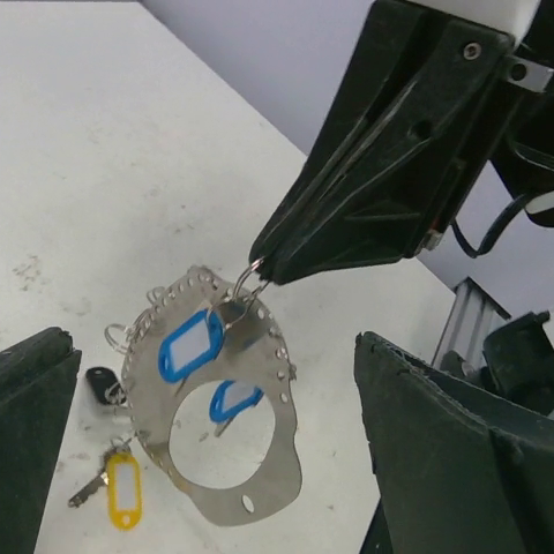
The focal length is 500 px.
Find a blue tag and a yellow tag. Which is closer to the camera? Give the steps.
Blue tag: at (193, 345), depth ≈ 21.1 cm
Yellow tag: at (121, 466), depth ≈ 34.8 cm
Compare the depths: 21.1 < 34.8
Closer to the camera: blue tag
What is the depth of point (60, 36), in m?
0.641
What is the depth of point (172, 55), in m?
0.765
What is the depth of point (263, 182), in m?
0.675
